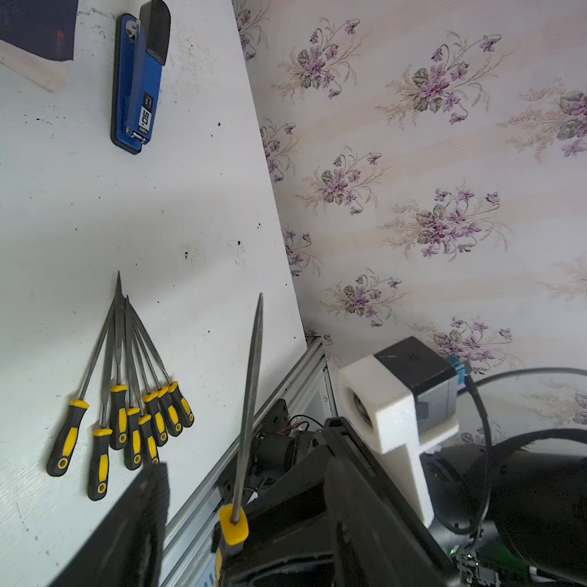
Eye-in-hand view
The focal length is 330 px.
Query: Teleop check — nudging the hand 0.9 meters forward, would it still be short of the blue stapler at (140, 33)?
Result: no
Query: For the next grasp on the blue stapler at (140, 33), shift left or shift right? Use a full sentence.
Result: The blue stapler at (140, 33) is positioned to the gripper's left.
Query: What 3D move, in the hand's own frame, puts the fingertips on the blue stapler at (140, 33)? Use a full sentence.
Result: It's 0.123 meters to the left, 0.162 meters up and 0.390 meters forward in the gripper's frame.
